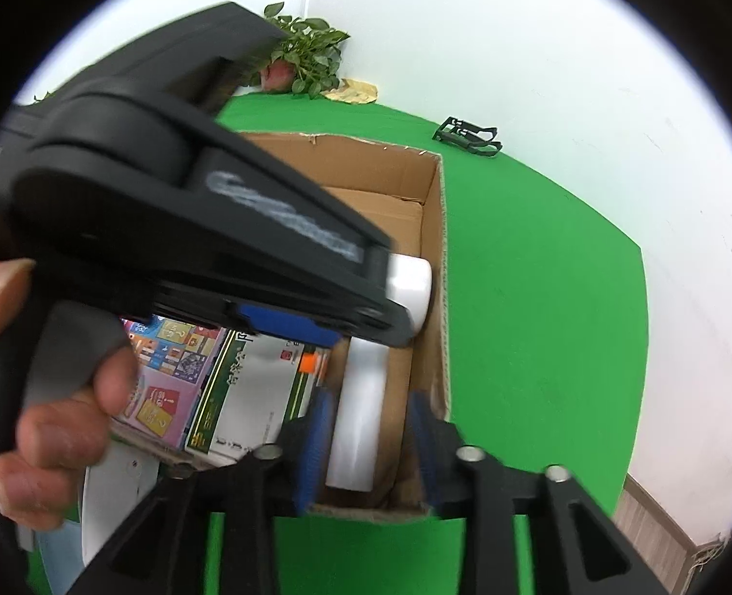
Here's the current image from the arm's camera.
Query: Can you tell how far the spot at (520,434) is from the camera?
Result: 26.4cm.
Query: the depth at the spot at (460,371)?
Result: 31.0cm.
Query: How far away does the spot at (380,117) sit from the point where this was shot?
Result: 86.5cm.
